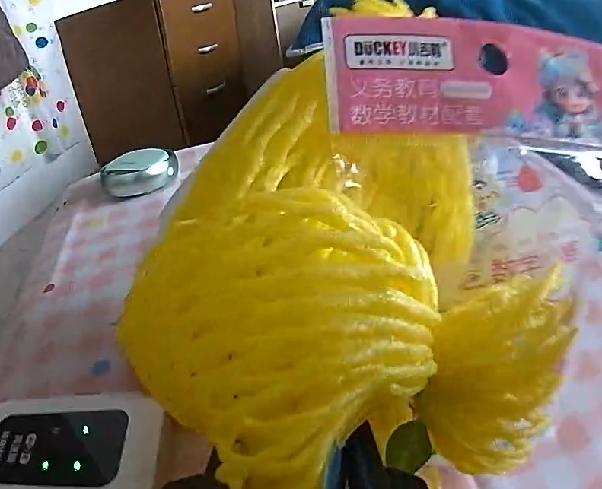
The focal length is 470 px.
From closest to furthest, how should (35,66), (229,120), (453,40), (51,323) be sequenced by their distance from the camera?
1. (453,40)
2. (51,323)
3. (35,66)
4. (229,120)

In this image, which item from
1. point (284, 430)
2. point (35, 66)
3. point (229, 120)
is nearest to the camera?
point (284, 430)

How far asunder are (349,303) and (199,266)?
0.032 m

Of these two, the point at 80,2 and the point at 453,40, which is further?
the point at 80,2

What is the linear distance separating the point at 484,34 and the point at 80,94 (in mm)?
1633

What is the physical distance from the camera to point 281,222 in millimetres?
97

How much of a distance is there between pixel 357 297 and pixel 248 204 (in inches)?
1.22

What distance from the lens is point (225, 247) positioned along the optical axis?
0.097 metres

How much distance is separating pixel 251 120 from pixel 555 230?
0.296 feet

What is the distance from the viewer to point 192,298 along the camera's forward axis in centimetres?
9.5

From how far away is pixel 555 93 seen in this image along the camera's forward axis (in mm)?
118

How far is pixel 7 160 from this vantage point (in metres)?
1.231

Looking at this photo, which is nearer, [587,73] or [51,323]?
[587,73]

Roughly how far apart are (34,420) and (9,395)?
0.055 meters

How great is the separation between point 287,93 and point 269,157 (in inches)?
0.82

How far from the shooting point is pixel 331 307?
0.089 meters

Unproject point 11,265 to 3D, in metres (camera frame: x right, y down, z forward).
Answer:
(-0.825, 0.028, 1.160)

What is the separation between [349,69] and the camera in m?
0.118

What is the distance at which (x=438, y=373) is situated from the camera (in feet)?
0.322

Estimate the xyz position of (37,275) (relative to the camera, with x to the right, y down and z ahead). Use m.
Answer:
(-0.188, 0.016, 0.299)

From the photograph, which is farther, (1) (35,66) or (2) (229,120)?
(2) (229,120)

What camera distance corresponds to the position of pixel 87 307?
0.258 meters

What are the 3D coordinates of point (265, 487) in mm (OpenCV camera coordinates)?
(-7, 45, 80)
